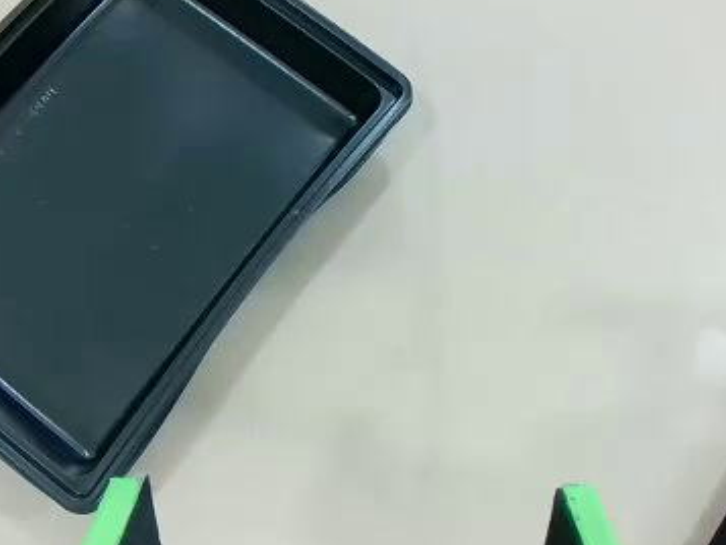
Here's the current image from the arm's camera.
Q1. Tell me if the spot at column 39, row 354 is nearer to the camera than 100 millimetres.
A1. no

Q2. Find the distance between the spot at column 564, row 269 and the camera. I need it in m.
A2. Depth: 0.290 metres.

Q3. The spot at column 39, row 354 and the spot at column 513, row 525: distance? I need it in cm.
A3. About 19.0 centimetres, straight-line.

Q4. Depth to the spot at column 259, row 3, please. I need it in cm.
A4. About 26.0 centimetres.

